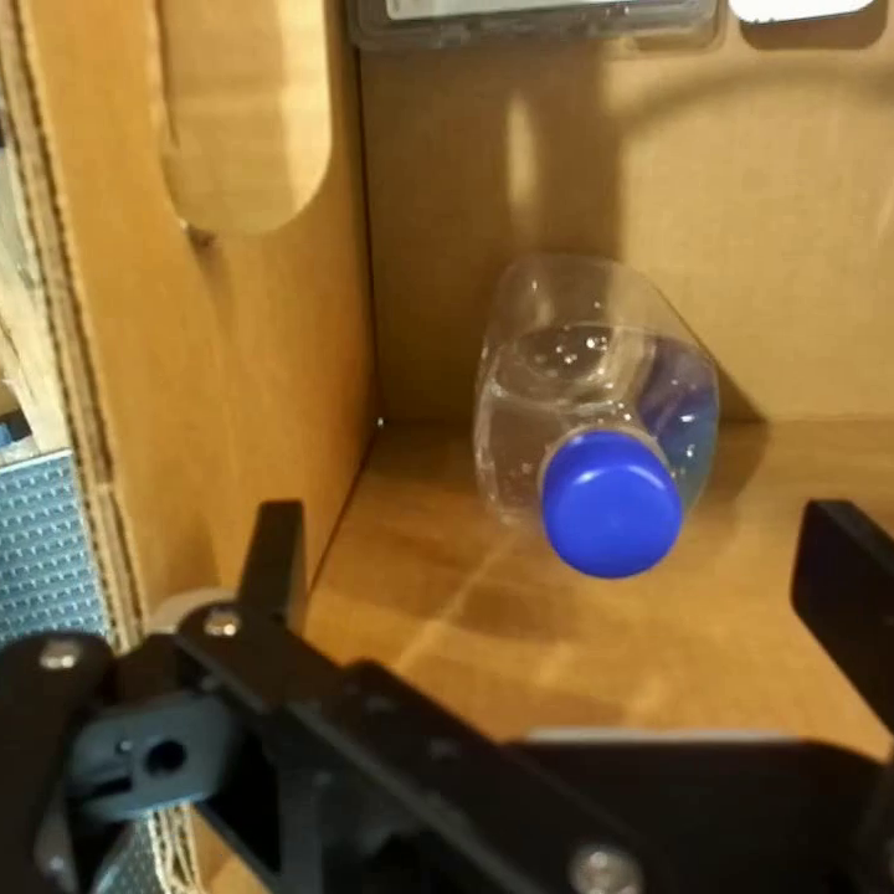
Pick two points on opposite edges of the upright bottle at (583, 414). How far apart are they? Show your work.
Actual span ≈ 7.1 cm
Endpoints: (475, 389), (715, 446)
Span in pixels = √((715 − 475)² + (446 − 389)²) = 247 px
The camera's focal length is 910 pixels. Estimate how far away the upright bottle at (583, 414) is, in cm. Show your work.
Distance = focal length × actual span ÷ span in pixels = 910 × 7.1 ÷ 247 = 26.2 cm
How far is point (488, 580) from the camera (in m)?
0.261
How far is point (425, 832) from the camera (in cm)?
7.8
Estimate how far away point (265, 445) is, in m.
0.214
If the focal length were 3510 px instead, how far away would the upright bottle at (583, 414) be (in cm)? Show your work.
Distance = focal length × actual span ÷ span in pixels = 3510 × 7.1 ÷ 247 = 100.9 cm
